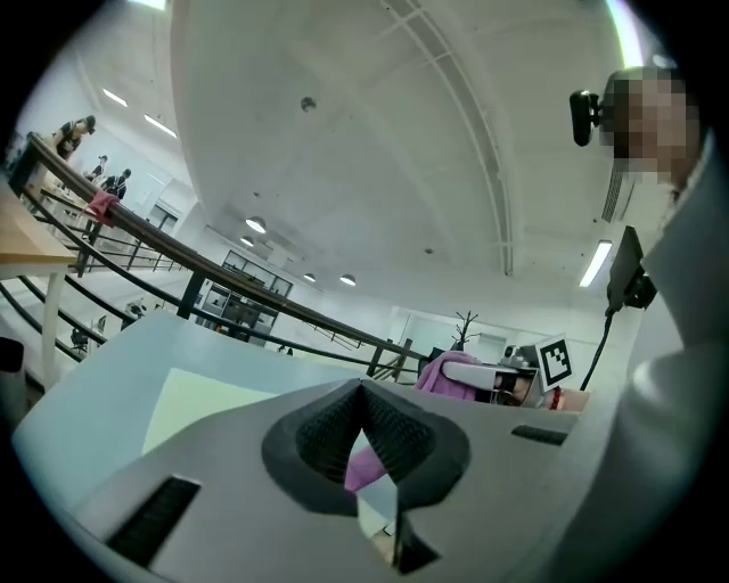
### How far off is the spot at (465, 164) from whoever took this picture?
A: 3.9 feet
B: 2.6 feet
C: 6.1 feet
C: 6.1 feet

### Give the depth of the spot at (401, 171) relative to the camera.
A: 7.7 feet
B: 12.4 feet
C: 4.8 feet
A: 7.7 feet

### Is it the spot at (232, 229) or the spot at (288, 187) that's farther from the camera?
A: the spot at (232, 229)
B: the spot at (288, 187)
A: the spot at (232, 229)

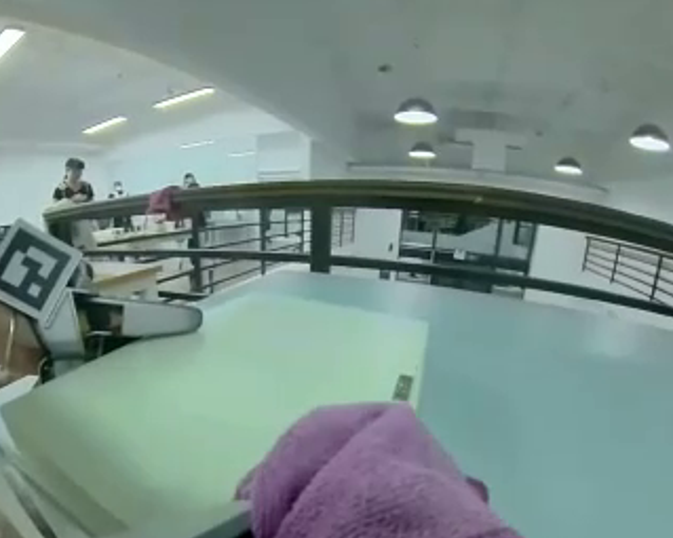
### How far off is the spot at (24, 323) from whoever took this picture?
A: 0.6 feet
B: 0.4 feet
A: 0.6 feet

### Give the depth of the spot at (450, 121) relative to the camera.
A: 2.2 feet
B: 18.0 feet
C: 8.9 feet
D: 4.4 feet
B: 18.0 feet

### Is it the spot at (353, 81) or the spot at (176, 387) that's farther from the camera?
A: the spot at (353, 81)
B: the spot at (176, 387)
A: the spot at (353, 81)

